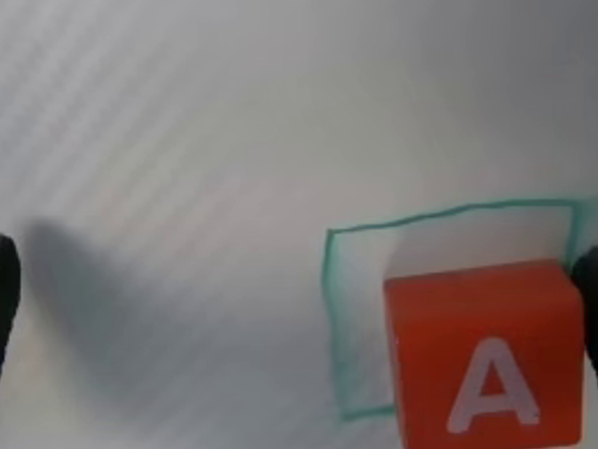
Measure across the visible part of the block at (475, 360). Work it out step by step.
True span ≈ 3.0 cm
Edges: (393, 369), (583, 350)
Span in the image = √((583 - 393)² + (369 - 350)²) = 191 px
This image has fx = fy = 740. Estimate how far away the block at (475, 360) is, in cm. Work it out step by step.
Depth = focal length × true span / span in the image = 740 × 3.0 / 191 = 11.6 cm
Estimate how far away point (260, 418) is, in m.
0.14
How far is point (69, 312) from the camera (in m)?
0.14
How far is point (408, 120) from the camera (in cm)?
11.8
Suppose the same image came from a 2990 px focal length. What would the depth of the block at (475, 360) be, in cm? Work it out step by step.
Depth = focal length × true span / span in the image = 2990 × 3.0 / 191 = 47.0 cm
